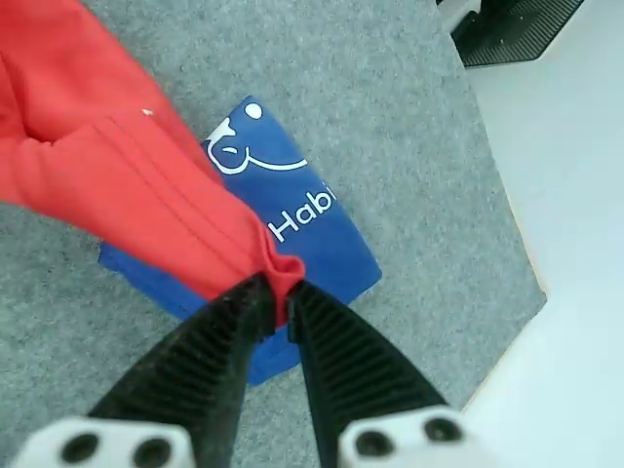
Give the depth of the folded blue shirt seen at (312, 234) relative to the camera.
12.8 inches

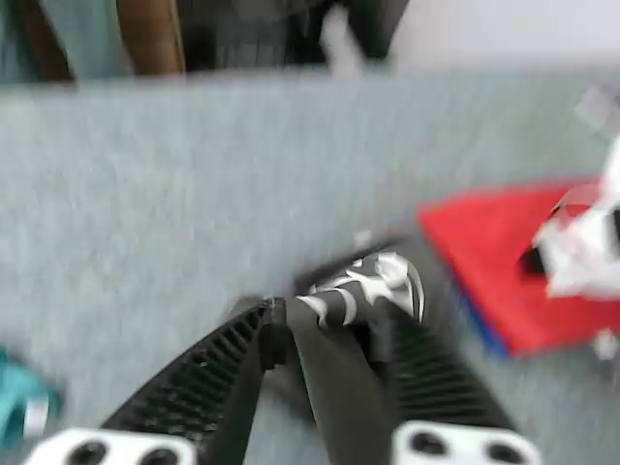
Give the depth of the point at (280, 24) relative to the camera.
52.1 inches

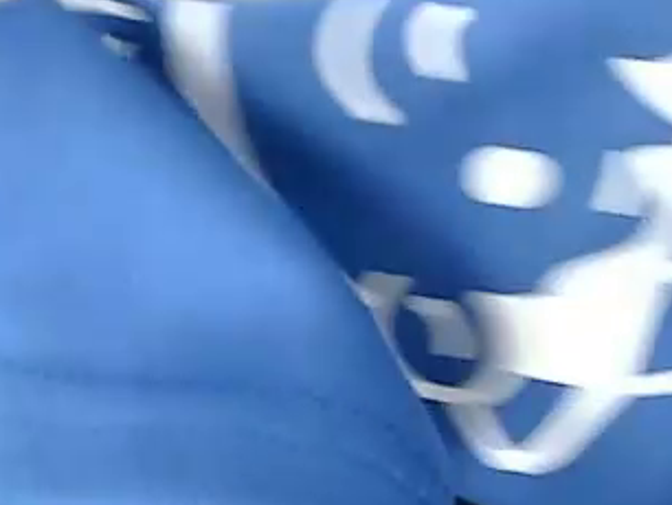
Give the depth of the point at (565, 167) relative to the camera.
6.0 inches

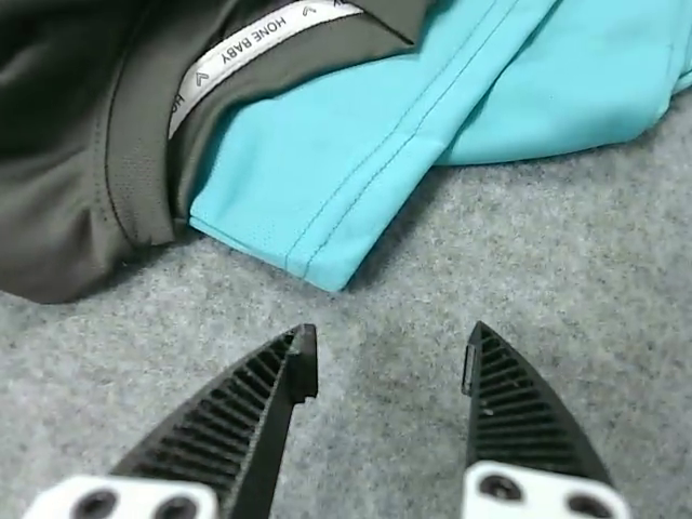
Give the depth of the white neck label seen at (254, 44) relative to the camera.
6.8 inches

